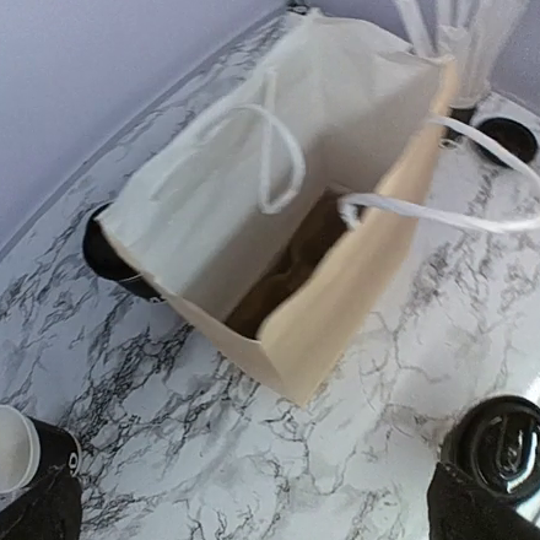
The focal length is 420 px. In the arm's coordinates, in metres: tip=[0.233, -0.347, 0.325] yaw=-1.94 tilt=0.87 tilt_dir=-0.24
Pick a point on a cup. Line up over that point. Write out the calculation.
Cup: at (14, 447)
Going straight down, the gripper lands at: (307, 468)
Offset right in the image ≈ -0.267 m
Offset up in the image ≈ 0.007 m
Image right, in the arm's axes = (cos(yaw), sin(yaw)) = (cos(-1.94), sin(-1.94)) = (-0.361, -0.933)
Image up, in the arm's axes = (-sin(yaw), cos(yaw)) = (0.933, -0.361)
Move = offset right × image right + offset up × image up = -0.267 × (-0.361, -0.933) + 0.007 × (0.933, -0.361) = (0.103, 0.247) m
Target = tip + move = (0.233, -0.347) + (0.103, 0.247) = (0.336, -0.100) m
Length of the move = √(0.103² + 0.247²) = 0.268 m
Lined up to begin with (within 0.02 m)? 0.268 ≥ 0.02, so no
